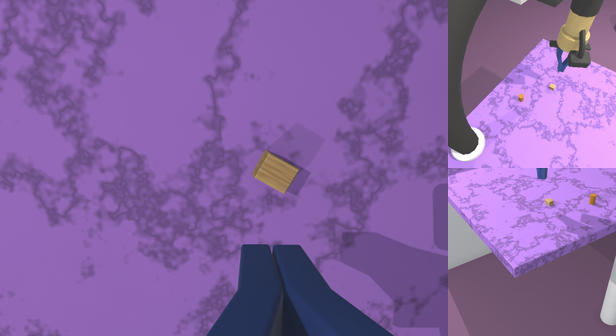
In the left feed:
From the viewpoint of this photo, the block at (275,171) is 17.1 cm away.
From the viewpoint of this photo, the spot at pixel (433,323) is 20.7 cm away.
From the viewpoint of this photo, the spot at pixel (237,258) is 19.4 cm away.
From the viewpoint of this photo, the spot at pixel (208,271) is 19.5 cm away.
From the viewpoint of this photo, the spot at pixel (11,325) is 19.7 cm away.
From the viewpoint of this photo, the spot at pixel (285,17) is 17.0 cm away.
